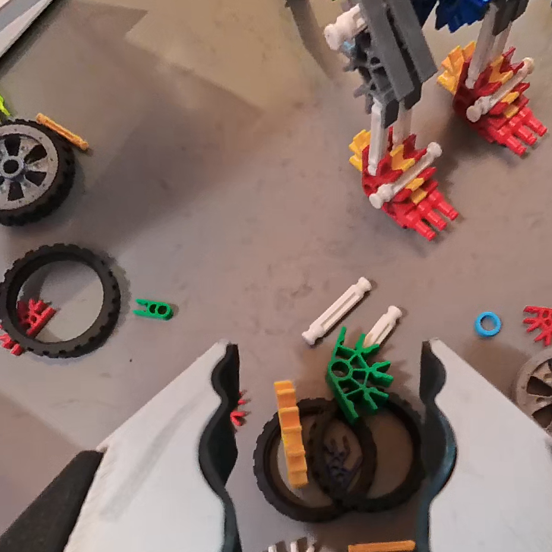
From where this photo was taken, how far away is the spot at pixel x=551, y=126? ~21.1 cm
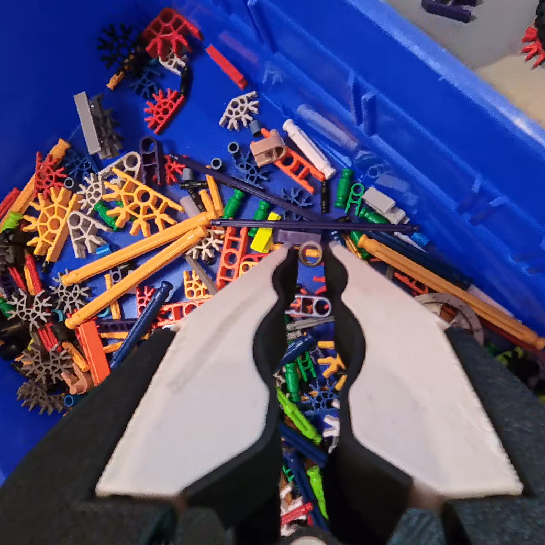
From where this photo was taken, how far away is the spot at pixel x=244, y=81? ~20.2 cm
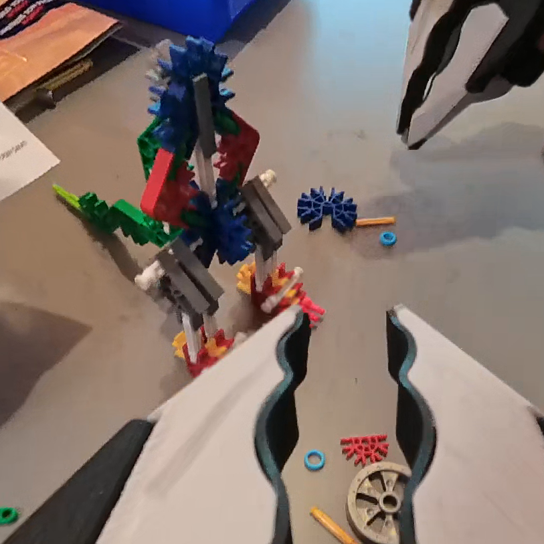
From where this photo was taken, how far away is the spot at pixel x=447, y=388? ~9.5 cm
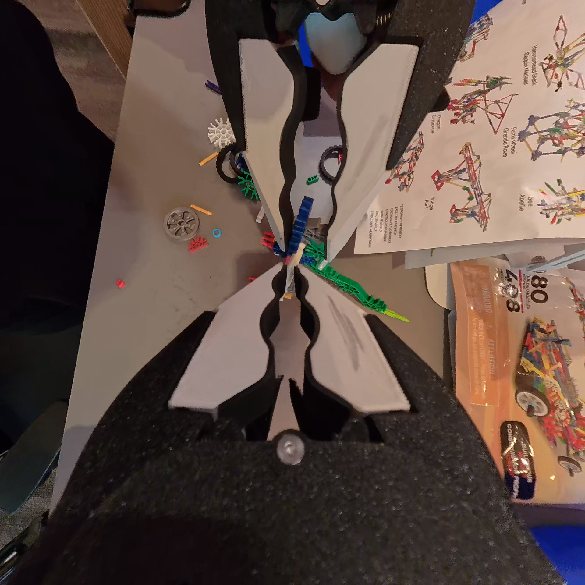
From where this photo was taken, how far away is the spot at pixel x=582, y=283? ~28.2 cm
